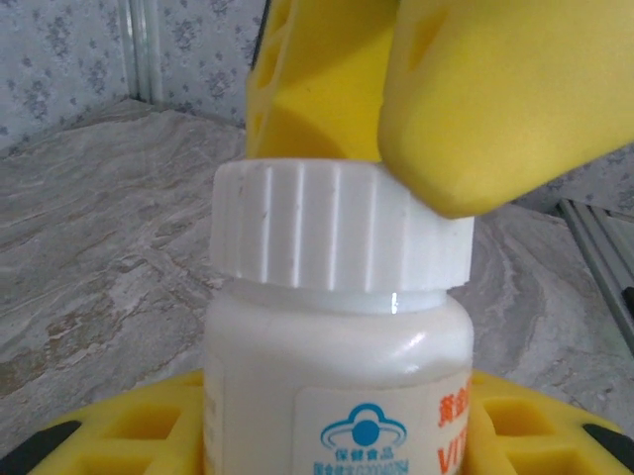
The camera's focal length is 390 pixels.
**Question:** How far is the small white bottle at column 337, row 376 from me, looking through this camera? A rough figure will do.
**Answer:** That's 5 cm.

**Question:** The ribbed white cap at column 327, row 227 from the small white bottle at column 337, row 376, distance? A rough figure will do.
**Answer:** Straight line: 2 cm.

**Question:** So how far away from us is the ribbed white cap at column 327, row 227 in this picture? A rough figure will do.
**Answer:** Approximately 5 cm.

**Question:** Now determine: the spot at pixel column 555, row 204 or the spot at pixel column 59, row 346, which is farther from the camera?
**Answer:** I think the spot at pixel column 555, row 204.

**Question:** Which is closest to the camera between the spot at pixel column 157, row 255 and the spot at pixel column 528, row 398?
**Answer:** Should be the spot at pixel column 528, row 398.

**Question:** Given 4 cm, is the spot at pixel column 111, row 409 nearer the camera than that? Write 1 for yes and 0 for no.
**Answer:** 0

